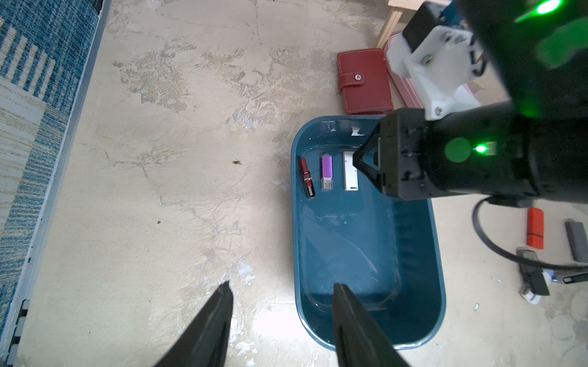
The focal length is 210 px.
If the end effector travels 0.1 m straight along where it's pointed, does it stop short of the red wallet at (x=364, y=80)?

yes

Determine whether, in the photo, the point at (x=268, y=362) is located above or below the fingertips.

below

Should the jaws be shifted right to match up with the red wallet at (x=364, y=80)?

yes

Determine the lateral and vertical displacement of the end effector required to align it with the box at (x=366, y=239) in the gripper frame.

0.112 m to the right; 0.115 m down

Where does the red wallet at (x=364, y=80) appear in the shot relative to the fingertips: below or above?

above

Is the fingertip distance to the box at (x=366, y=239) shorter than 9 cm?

no

